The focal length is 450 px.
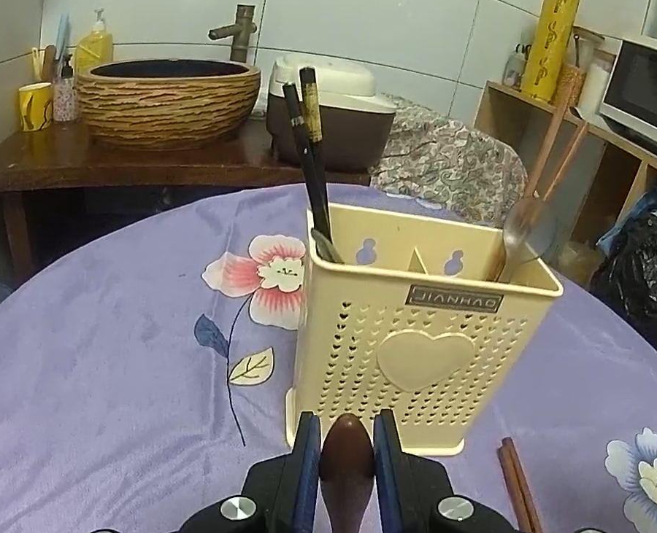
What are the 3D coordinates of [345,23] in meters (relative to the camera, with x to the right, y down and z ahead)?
(0.039, -0.653, 1.073)

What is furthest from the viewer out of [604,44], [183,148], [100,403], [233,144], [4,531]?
[604,44]

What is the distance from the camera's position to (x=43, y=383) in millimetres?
286

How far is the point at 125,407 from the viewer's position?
0.29 m

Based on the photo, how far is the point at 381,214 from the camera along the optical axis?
26.5cm

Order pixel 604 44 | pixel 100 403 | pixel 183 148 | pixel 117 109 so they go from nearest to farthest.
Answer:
pixel 100 403, pixel 117 109, pixel 183 148, pixel 604 44

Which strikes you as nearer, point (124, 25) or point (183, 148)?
point (183, 148)

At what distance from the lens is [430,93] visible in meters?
1.23

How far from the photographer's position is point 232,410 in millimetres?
304

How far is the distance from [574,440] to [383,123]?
0.61 metres

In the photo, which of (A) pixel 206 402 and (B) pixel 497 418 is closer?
(A) pixel 206 402

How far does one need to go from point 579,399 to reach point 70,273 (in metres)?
0.52

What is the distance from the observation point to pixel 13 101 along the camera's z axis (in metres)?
0.79

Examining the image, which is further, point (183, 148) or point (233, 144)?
point (233, 144)

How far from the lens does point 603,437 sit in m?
0.33

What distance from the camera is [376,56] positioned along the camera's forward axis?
1.14 m

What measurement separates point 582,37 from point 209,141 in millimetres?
1016

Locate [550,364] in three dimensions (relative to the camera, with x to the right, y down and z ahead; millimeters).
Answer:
(225, 96, 407)

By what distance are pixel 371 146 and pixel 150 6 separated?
2.301ft

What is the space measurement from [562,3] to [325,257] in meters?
1.17

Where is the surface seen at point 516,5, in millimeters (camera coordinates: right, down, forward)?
(555, -813, 1111)

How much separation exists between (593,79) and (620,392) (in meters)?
0.93

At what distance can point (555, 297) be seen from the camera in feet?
0.72
